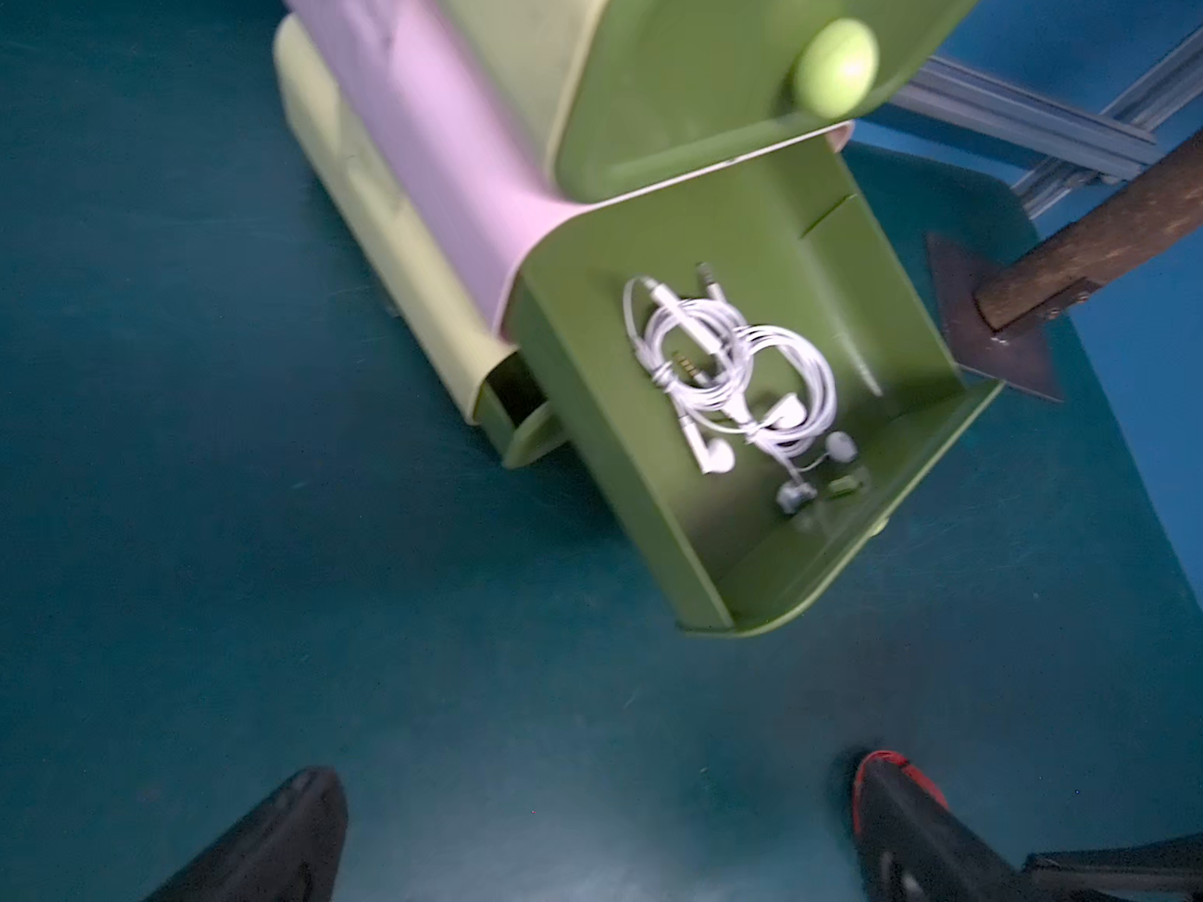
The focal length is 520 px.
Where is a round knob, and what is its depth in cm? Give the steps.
Pixel: (841, 55)
Endpoints: (804, 48), (870, 87)
Size in pixels = √((870 − 804)² + (87 − 48)²) = 77 px
Real size ≈ 2.3 cm
Depth = focal length × real size / size in pixels = 520 × 2.3 / 77 = 15.5 cm
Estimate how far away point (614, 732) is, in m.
0.263
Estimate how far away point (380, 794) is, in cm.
22.3
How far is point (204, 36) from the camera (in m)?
0.308
